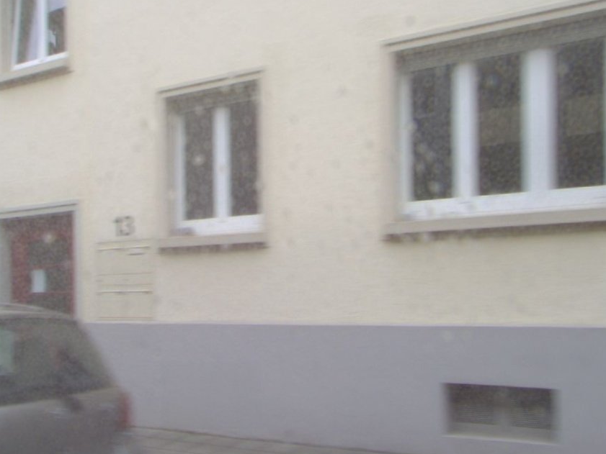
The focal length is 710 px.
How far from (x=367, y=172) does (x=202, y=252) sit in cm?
181

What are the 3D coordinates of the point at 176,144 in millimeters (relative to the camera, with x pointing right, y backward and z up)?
(-1295, -7257, 804)

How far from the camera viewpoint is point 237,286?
262 inches

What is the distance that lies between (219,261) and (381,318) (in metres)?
1.70

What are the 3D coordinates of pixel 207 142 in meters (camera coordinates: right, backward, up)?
(-1.25, -9.24, 1.05)

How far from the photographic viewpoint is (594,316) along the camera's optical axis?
533cm

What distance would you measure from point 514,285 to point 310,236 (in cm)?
177

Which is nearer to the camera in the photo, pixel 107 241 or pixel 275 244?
pixel 275 244

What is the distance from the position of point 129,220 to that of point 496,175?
6152 mm

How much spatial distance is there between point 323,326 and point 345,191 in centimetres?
114

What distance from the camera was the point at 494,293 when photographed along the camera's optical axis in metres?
5.65

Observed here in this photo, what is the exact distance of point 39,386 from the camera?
3.21 m

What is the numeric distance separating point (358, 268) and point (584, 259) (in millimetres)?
1735

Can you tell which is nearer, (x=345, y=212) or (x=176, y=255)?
(x=345, y=212)

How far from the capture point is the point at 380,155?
20.2 feet

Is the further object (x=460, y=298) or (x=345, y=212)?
(x=345, y=212)

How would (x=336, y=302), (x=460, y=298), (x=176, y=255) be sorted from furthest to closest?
(x=176, y=255) → (x=336, y=302) → (x=460, y=298)

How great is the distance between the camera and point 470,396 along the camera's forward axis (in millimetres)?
5754

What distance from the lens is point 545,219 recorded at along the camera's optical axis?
215 inches

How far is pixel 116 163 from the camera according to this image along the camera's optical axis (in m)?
7.45

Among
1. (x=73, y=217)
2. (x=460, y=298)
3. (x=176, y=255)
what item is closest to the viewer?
(x=460, y=298)

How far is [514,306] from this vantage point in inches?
220

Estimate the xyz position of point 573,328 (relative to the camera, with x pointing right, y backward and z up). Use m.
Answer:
(1.95, -5.33, -0.72)
